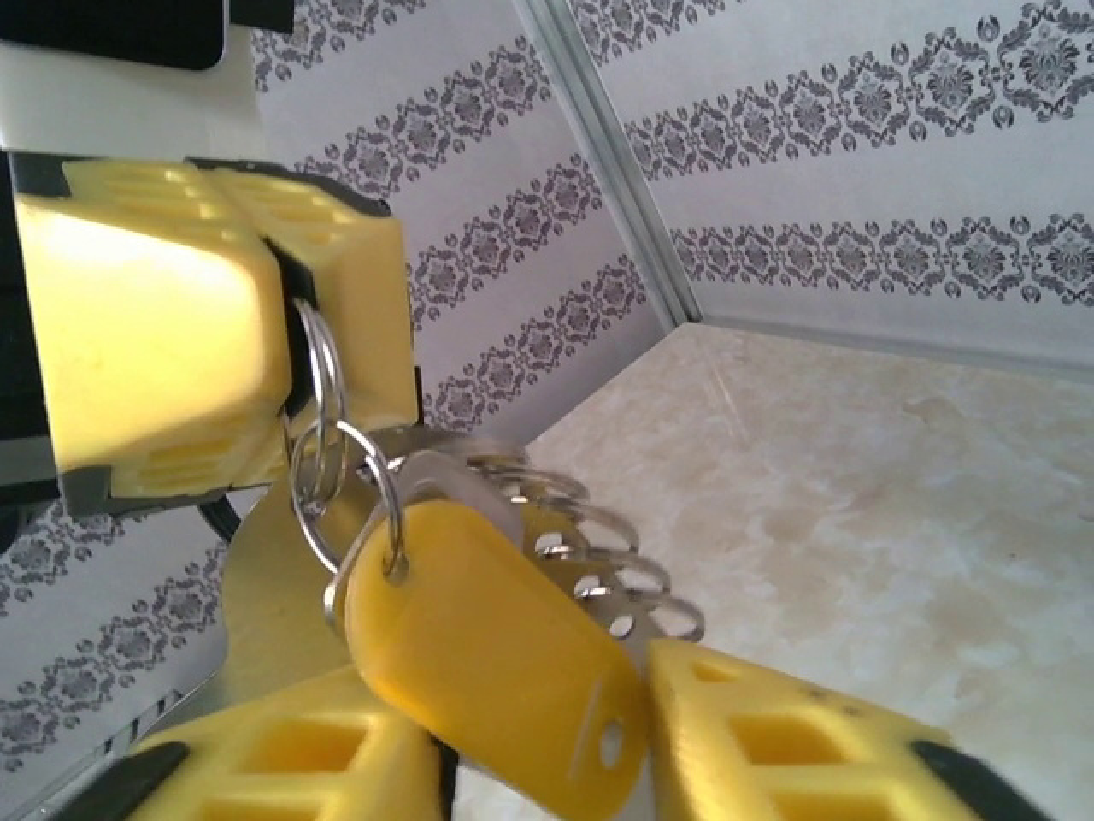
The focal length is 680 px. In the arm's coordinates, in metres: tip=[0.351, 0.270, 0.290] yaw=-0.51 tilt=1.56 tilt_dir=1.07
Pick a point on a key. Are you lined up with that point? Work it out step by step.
Key: at (488, 659)
Spot straight below the gripper: below the picture
Gap right in the picture ~ 0.002 m
Gap up in the picture ~ -0.015 m (measured parallel to the ground, though from here the point appears above the landing spot)
Picture right, in the arm's axes = (cos(yaw), sin(yaw)) = (cos(-0.51), sin(-0.51)) = (0.873, -0.488)
Picture up, in the arm's axes = (-sin(yaw), cos(yaw)) = (0.488, 0.873)
Move = gap right * picture right + gap up * picture up = 0.002 * (0.873, -0.488) + (-0.015) * (0.488, 0.873) = (-0.006, -0.014) m
Target = tip + move = (0.351, 0.270) + (-0.006, -0.014) = (0.345, 0.256) m
Length of the move = sqrt((-0.006)**2 + (-0.014)**2) = 0.015 m
Lined up (within 0.02 m)? 0.015 < 0.02, so yes
